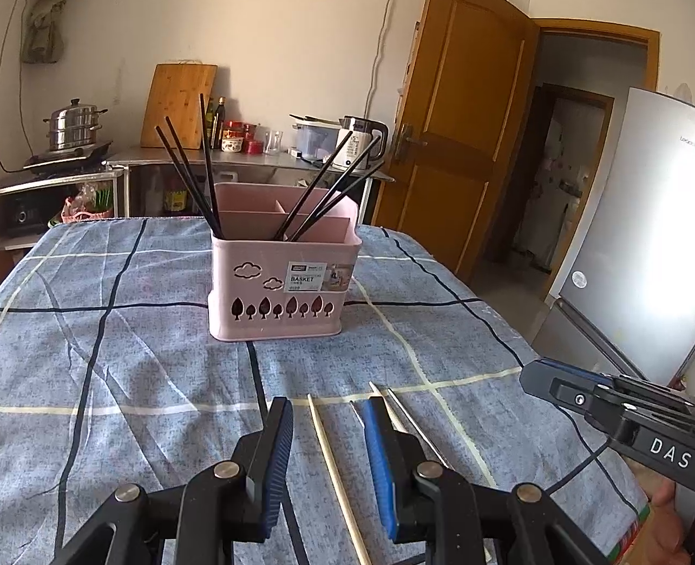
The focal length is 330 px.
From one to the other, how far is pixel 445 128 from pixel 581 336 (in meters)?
1.155

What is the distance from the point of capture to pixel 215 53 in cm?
125.0

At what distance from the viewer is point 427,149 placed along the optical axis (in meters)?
1.514

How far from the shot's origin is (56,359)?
223 mm

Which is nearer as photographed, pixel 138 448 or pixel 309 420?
pixel 138 448

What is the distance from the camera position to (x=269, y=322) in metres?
0.336

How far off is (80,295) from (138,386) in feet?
0.606

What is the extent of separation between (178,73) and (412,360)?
1.632 metres

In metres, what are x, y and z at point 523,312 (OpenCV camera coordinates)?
(1.383, 0.202, 2.354)

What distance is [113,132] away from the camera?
4.029 ft

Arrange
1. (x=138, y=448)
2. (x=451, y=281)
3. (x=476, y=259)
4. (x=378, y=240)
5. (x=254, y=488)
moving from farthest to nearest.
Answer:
(x=476, y=259) → (x=378, y=240) → (x=451, y=281) → (x=138, y=448) → (x=254, y=488)

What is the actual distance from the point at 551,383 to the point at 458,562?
134mm

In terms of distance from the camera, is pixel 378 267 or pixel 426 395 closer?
pixel 426 395

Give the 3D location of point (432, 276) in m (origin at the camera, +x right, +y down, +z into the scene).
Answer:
(0.148, -0.012, 0.569)

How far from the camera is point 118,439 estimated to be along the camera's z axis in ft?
0.606

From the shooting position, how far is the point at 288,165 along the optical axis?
128.3cm

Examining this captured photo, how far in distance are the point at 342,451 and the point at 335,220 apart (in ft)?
0.763

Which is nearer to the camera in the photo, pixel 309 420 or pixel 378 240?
pixel 309 420

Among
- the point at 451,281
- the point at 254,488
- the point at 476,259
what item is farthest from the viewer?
the point at 476,259

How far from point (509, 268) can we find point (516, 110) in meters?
1.999

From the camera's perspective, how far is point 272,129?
5.084 ft

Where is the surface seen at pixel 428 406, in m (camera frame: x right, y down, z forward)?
(0.079, 0.116, 0.295)

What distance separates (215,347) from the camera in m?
0.302
